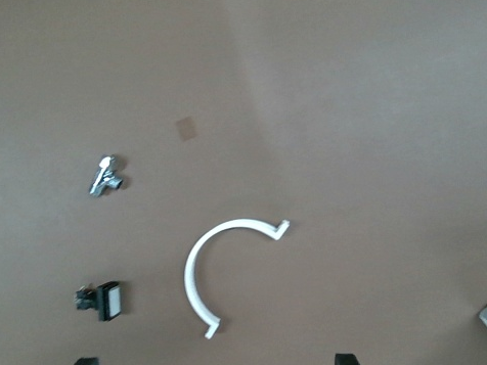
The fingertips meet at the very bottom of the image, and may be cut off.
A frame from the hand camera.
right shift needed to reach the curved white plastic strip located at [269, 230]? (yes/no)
yes
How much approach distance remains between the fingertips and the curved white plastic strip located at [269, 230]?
383 millimetres
